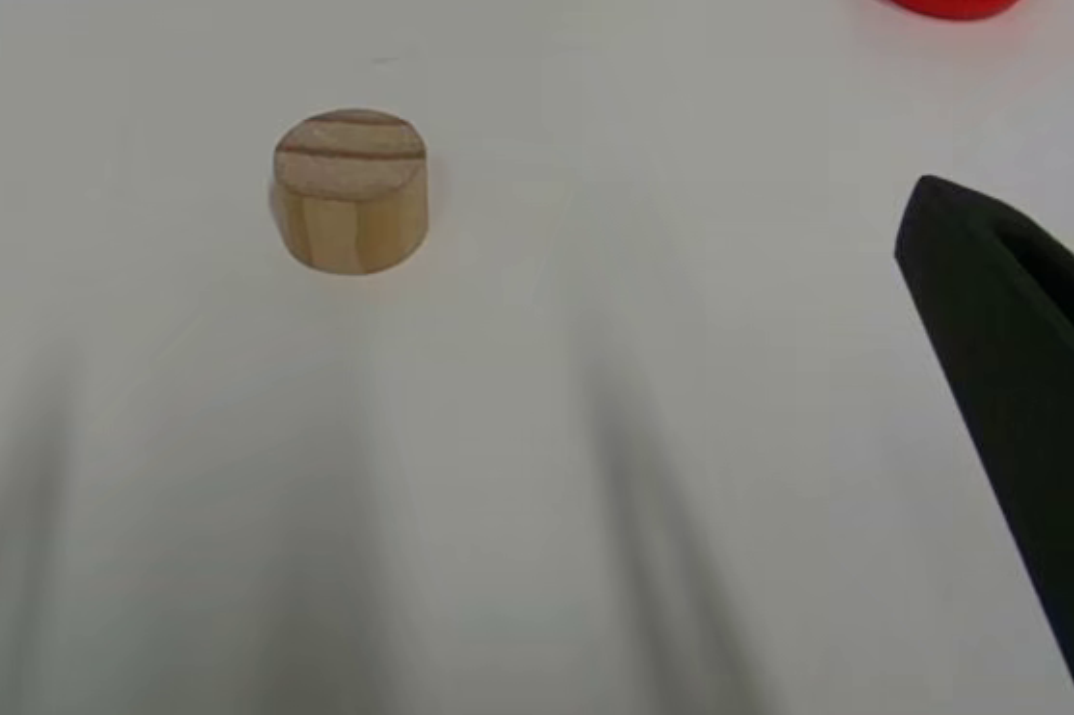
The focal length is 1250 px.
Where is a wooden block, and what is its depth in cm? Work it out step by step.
Position in the image: (348, 155)
Edges: (350, 110), (350, 274)
Span in the image = 274 - 110 = 164 px
Actual span ≈ 3.5 cm
Distance = focal length * actual span / span in the image = 1250 * 3.5 / 164 = 26.7 cm
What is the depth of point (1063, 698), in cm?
18.4
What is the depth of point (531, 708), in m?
0.190
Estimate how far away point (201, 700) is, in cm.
19.5
